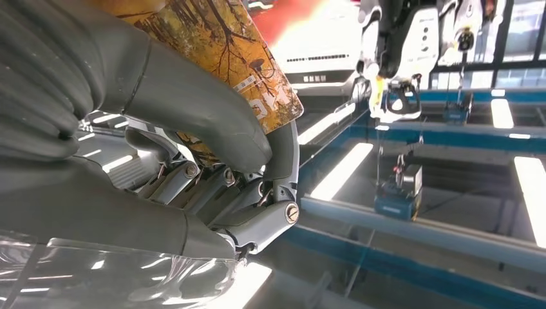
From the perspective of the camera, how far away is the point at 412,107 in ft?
6.253

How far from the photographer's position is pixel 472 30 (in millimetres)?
3513

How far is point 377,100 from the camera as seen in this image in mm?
1864
